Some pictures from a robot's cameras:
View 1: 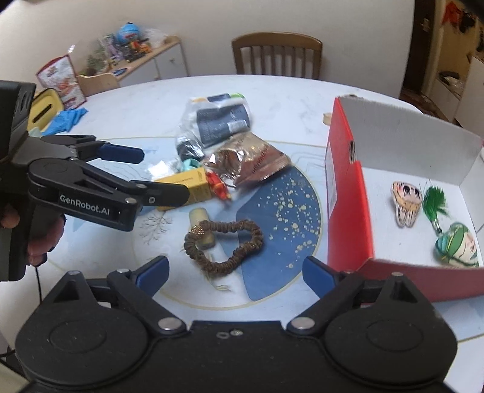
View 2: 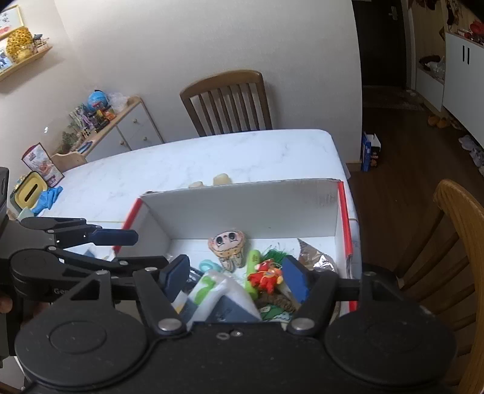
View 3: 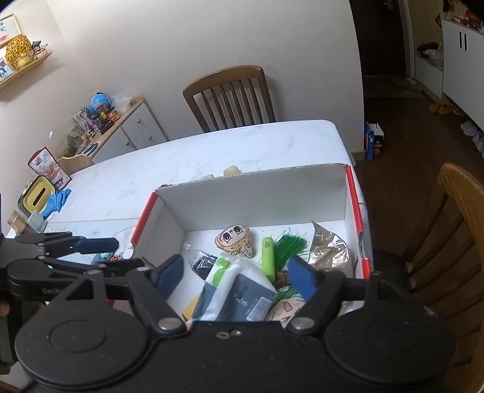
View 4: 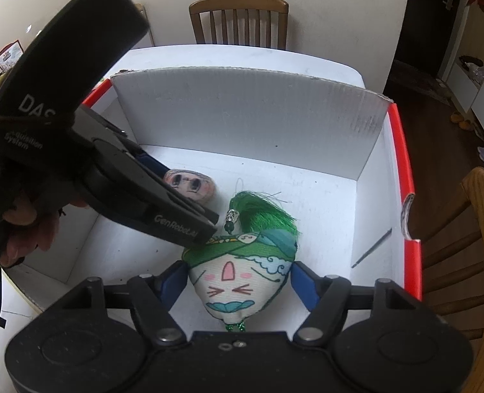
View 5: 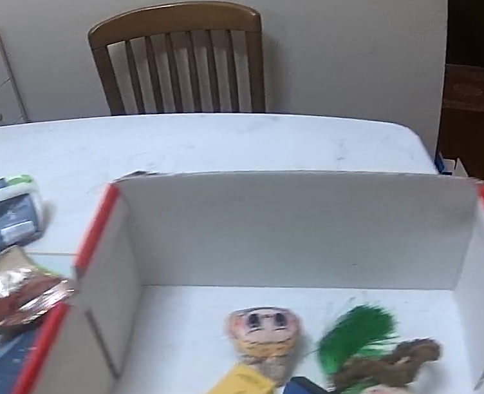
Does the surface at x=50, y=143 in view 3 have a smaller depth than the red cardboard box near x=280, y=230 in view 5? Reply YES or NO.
NO.
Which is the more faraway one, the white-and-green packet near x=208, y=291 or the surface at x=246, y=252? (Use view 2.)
surface at x=246, y=252
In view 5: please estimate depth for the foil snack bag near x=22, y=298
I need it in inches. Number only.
14.2
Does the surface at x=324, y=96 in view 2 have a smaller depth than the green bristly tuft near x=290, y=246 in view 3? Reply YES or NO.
NO.
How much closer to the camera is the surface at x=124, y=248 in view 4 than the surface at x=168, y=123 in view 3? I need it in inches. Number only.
45.3
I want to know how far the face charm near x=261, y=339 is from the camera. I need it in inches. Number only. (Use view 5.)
12.3
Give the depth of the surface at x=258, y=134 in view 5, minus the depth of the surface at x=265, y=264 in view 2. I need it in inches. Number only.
13.6
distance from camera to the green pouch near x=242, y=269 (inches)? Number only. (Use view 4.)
4.7
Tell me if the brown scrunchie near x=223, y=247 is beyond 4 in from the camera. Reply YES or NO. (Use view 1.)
YES.
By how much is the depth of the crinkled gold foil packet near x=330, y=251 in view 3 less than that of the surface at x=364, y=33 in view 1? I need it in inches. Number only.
20.9
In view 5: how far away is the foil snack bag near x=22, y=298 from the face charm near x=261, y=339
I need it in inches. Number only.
7.9
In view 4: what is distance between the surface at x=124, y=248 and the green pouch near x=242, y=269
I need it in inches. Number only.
6.0
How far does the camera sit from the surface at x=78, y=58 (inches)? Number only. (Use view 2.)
38.0
